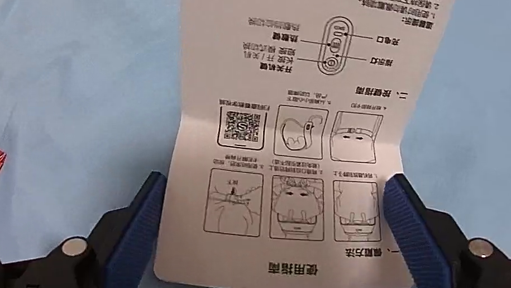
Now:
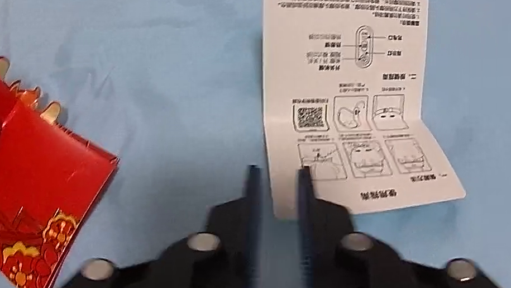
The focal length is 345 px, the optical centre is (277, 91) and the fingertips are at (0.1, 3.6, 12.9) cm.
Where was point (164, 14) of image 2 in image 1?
[68, 28]
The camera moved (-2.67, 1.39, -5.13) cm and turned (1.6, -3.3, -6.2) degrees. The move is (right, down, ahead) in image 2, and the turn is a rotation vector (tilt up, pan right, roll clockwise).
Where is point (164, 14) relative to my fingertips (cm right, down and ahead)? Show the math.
Match in image 1: (68, 28)
Lens distortion: too large to triangulate
Estimated depth ~ 22.0 cm
Right of the camera ~ -7.6 cm
Down from the camera ~ -5.2 cm
Offset = (right, down, depth) - fingertips = (-7.6, -5.2, 22.0) - (0.1, 3.6, 12.9) = (-7.7, -8.8, 9.1) cm
If I closed now, would that point be between the fingertips? no
